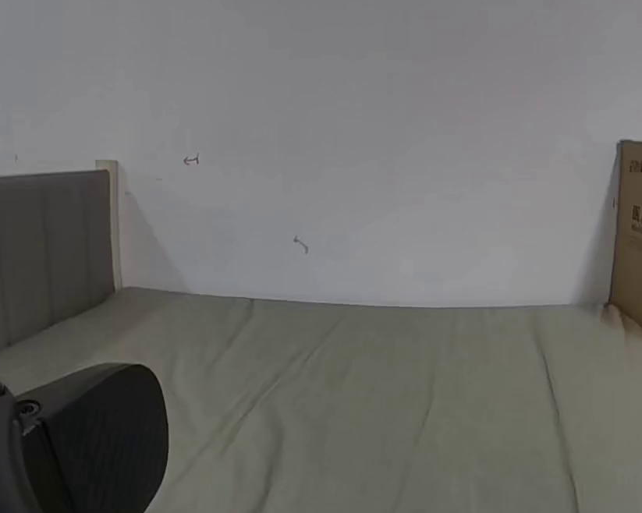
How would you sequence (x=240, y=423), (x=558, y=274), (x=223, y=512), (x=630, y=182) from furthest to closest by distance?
(x=558, y=274), (x=630, y=182), (x=240, y=423), (x=223, y=512)

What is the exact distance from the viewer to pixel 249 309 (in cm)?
121.8

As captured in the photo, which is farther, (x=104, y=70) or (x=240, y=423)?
(x=104, y=70)

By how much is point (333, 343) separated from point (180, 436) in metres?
0.45

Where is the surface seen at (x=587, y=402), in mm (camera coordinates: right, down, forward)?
(444, 281, 666)

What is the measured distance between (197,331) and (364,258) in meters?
0.49

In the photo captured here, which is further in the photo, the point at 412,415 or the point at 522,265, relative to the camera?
the point at 522,265

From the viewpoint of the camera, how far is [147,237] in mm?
1328

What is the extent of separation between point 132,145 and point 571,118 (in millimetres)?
1315

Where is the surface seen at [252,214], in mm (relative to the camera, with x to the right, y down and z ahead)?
(-197, -116, 1264)

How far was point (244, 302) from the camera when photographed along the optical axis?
4.178 feet

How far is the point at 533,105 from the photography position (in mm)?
1085

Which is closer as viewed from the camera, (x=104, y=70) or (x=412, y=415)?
(x=412, y=415)

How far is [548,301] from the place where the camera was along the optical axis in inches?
47.26

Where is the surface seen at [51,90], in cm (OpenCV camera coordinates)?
(-93.8, -49.3, 127.9)

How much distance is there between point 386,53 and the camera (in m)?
1.11

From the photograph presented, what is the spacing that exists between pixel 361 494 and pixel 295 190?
2.836 feet

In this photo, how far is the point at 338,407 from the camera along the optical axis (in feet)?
2.43

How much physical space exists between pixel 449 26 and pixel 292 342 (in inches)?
36.52

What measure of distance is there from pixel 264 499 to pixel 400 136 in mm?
946

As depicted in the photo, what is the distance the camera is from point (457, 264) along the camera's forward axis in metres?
1.22

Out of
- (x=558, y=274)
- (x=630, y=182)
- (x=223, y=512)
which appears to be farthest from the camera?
(x=558, y=274)

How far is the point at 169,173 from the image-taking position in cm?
127.4
